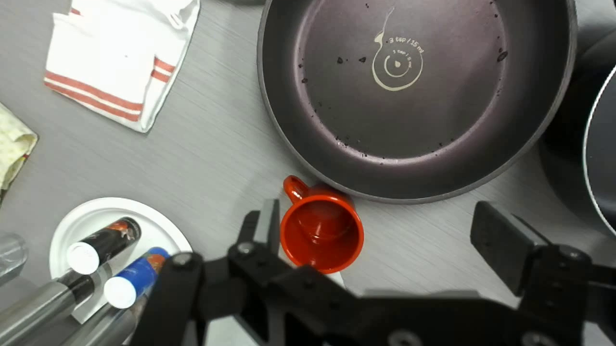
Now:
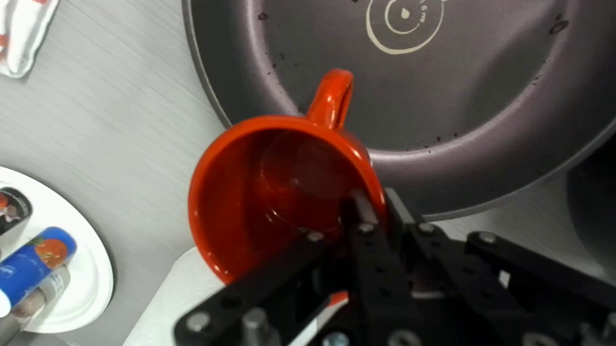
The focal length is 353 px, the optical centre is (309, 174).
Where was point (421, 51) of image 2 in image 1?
[413, 86]
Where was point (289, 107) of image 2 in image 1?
[329, 136]
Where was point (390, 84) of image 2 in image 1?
[396, 108]
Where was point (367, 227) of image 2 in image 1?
on the gripper
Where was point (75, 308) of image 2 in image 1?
hidden
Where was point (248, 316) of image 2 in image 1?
on the gripper
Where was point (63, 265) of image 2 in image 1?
hidden
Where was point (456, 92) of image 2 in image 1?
[444, 108]
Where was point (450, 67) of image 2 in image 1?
[436, 92]
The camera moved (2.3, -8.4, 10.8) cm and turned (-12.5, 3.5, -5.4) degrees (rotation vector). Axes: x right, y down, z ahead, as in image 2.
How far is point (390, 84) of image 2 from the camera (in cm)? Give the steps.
Same point in image 1: (396, 108)
Lens distortion: small
With the camera's turn undone = (396, 108) rotated by (12.5, -3.5, 5.4) degrees = (388, 33)
Disparity in y = 33 − 84 = -51 px
Pixels from centre = 33 − 174 = -141 px
Depth = (focal length × move down − pixels from centre × move ahead) / disparity = (353 × (-8.4) − (-141) × 10.8) / (-51) = (-2965.2 − (-1522.8)) / (-51) = -1442.4 / (-51) = 28.3 cm
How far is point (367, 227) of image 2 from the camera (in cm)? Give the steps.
Same point in image 1: it moves with the camera, so can't triangulate
Depth by eye ≈ 13.0 cm
